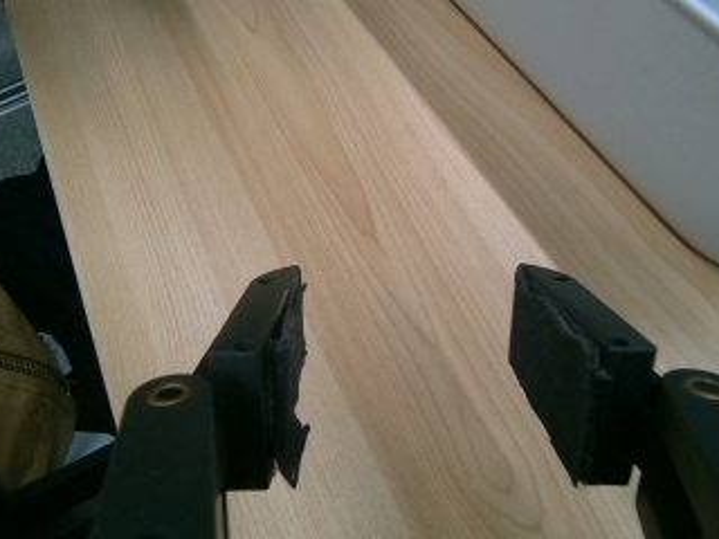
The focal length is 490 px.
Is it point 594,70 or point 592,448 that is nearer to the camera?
point 592,448

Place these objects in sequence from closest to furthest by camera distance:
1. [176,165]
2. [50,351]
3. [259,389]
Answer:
[259,389] → [176,165] → [50,351]

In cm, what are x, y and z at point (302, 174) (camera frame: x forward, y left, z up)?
(22.0, 2.6, 4.3)

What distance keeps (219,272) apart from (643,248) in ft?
0.554

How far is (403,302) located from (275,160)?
91 millimetres

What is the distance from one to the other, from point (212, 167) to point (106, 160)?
0.056m

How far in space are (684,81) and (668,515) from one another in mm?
130

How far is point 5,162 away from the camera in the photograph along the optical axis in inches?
45.68

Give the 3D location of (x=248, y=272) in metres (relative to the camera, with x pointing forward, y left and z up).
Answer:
(0.203, 0.046, -0.001)

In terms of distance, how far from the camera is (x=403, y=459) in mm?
166

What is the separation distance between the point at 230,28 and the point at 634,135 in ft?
0.691

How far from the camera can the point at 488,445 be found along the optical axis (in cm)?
16.4

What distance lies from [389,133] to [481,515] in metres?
0.158

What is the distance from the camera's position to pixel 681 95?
14.4 centimetres

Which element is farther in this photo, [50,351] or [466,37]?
[50,351]

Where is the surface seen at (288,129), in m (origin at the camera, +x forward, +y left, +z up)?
(0.231, 0.033, 0.066)

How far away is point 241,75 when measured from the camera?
25.0 centimetres

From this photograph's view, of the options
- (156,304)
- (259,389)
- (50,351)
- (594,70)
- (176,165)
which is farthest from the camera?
(50,351)

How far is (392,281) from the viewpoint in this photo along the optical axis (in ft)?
0.633

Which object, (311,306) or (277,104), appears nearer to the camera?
(311,306)

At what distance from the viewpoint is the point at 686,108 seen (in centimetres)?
14.5

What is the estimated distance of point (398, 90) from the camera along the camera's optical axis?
0.232 meters

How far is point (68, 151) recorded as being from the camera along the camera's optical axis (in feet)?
0.802
